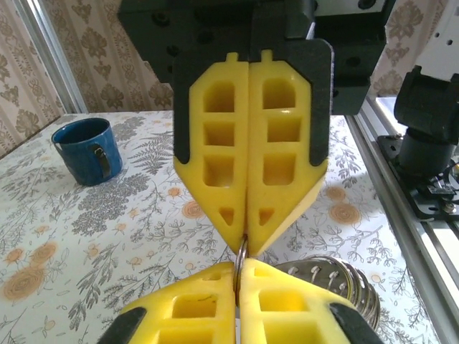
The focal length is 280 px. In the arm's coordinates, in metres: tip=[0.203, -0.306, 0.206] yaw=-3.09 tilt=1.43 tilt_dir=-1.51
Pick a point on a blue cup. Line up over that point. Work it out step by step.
Blue cup: at (84, 142)
Going straight down, the gripper lands at: (237, 274)
Error right in the image ≈ -0.233 m
Error up in the image ≈ 0.310 m
Image right, in the arm's axes = (cos(yaw), sin(yaw)) = (cos(-3.09), sin(-3.09)) = (-0.999, -0.052)
Image up, in the arm's axes = (-sin(yaw), cos(yaw)) = (0.052, -0.999)
Move = error right × image right + error up × image up = -0.233 × (-0.999, -0.052) + 0.310 × (0.052, -0.999) = (0.249, -0.298) m
Target = tip + move = (0.203, -0.306) + (0.249, -0.298) = (0.452, -0.604) m
Length of the move = √(0.249² + (-0.298)²) = 0.388 m
Already lined up (within 0.02 m)? 0.388 ≥ 0.02, so no
